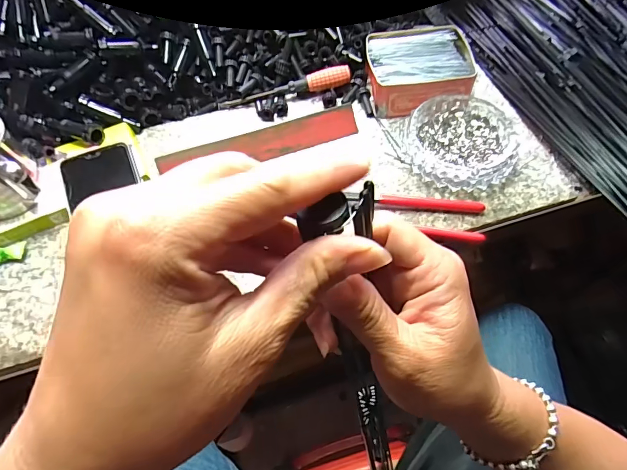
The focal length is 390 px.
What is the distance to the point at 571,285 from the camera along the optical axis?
3.395 ft

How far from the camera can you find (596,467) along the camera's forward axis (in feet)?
0.704

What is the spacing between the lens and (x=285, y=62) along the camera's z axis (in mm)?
507

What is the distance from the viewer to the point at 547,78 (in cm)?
48.3

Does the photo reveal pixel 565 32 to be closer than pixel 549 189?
No

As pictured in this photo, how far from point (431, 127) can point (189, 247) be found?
1.327 ft

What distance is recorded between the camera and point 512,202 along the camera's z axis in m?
0.406

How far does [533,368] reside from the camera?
1.468 feet

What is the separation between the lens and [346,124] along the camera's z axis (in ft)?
1.533

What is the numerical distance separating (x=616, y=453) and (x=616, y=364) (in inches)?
41.33

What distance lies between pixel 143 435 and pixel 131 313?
1.27 inches

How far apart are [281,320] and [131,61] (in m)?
0.519

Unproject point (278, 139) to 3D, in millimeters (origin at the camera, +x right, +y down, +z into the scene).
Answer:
(-39, -111, 455)

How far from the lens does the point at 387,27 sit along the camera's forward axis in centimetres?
52.1

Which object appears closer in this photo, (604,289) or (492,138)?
(492,138)

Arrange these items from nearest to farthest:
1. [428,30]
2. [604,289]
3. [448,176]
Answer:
[448,176], [428,30], [604,289]

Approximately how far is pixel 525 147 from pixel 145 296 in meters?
0.465

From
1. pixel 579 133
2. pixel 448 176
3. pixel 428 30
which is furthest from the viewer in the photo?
pixel 428 30

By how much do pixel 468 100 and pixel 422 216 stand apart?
0.166 metres

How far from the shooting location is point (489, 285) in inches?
43.85

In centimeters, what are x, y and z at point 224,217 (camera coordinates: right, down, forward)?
(-2.4, -0.5, 10.8)

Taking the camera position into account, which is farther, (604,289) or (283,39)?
(604,289)

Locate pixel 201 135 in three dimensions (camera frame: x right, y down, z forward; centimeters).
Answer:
(-14.1, -12.7, 50.6)
